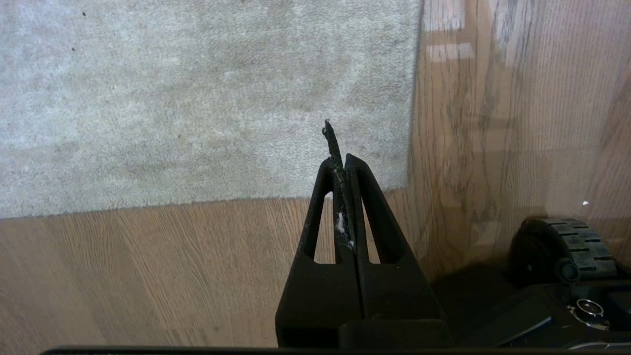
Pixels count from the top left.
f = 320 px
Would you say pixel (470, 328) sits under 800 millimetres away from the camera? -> yes
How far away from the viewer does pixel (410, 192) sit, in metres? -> 0.505 metres
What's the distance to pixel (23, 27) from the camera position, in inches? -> 16.0 inches
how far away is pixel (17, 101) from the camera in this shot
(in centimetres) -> 44.8 centimetres
